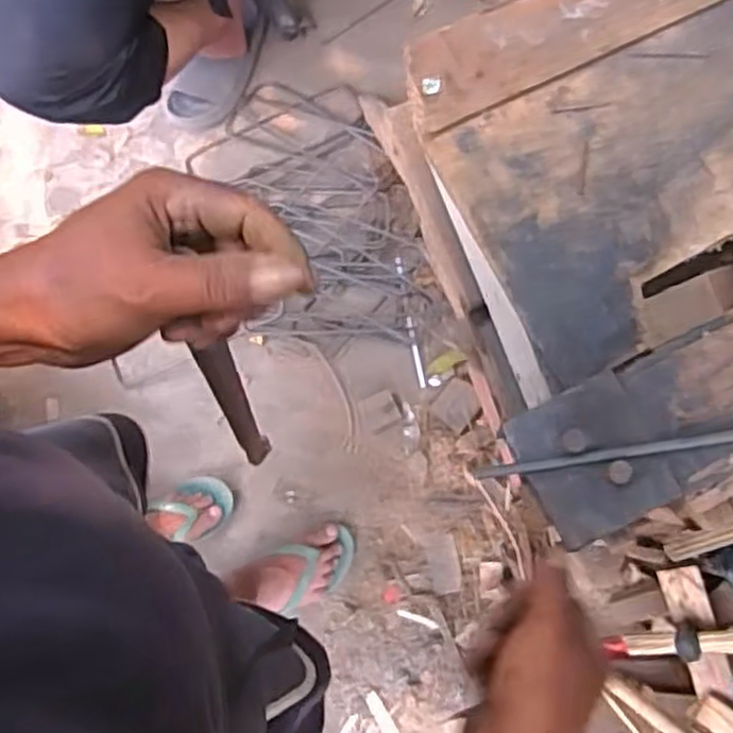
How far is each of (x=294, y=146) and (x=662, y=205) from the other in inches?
38.09

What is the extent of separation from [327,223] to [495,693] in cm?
109.0

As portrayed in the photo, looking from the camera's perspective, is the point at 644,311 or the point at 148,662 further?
the point at 644,311

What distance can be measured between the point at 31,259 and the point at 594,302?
1.388 feet

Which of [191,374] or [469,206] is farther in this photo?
[191,374]

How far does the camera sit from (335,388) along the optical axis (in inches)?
54.28

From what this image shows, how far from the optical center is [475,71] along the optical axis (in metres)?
0.645

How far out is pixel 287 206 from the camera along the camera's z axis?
1443 millimetres

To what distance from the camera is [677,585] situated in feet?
3.121

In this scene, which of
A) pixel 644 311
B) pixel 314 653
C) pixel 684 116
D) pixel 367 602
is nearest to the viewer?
pixel 644 311

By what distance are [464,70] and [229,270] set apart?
1.324 ft

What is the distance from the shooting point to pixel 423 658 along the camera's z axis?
1.241 meters

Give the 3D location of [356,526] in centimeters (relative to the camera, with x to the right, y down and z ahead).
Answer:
(-1.3, 27.0, 134.9)

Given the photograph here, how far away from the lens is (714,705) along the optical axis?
3.113 feet

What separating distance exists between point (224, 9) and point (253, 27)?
305 mm

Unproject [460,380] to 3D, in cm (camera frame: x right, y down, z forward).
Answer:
(16.6, 2.2, 134.3)

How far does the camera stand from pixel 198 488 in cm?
135.5

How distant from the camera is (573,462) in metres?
0.533

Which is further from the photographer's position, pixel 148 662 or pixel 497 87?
pixel 497 87

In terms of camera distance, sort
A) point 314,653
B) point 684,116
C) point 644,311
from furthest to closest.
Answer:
1. point 314,653
2. point 684,116
3. point 644,311

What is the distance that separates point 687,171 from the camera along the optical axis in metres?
0.626

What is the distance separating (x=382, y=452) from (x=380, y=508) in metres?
0.095

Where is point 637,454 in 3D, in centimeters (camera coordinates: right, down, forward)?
(18.8, 5.9, 53.1)
